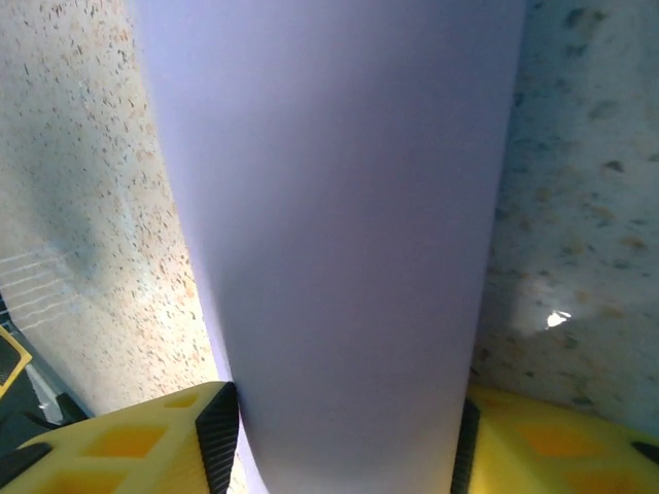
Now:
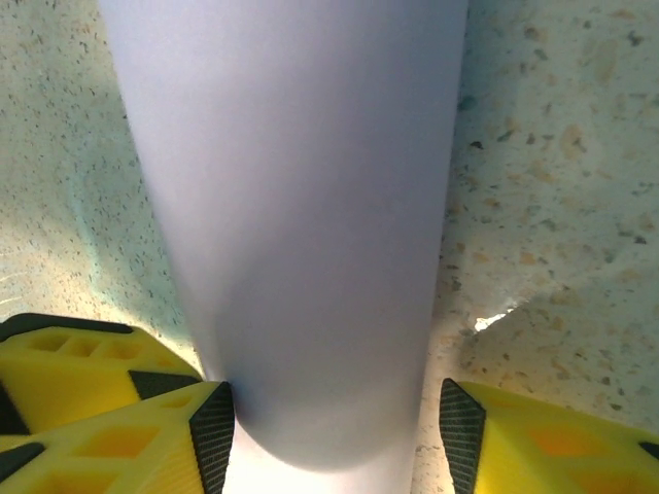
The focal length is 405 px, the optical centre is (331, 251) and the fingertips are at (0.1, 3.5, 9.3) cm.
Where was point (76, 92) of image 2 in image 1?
[115, 103]
